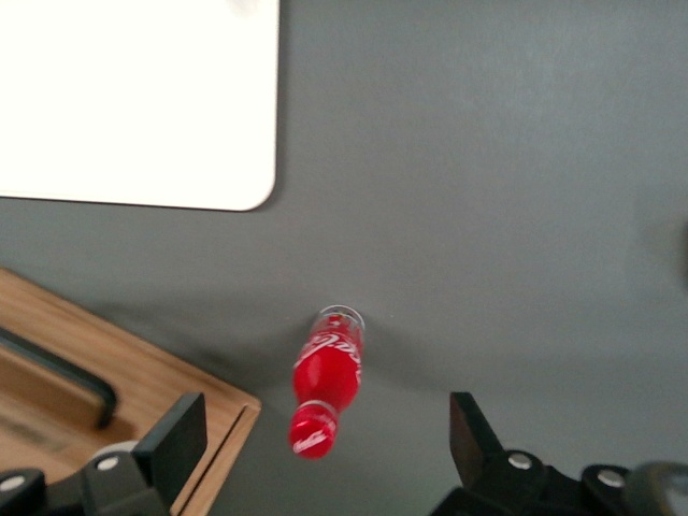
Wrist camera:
depth to point [473, 172]: 390 mm
which nearer point [472, 144] or point [326, 342]: point [326, 342]
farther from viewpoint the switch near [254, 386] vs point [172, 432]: not visible
cream-white tray position in the image: [129, 97]
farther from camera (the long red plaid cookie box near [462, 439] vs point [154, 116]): can't see any long red plaid cookie box
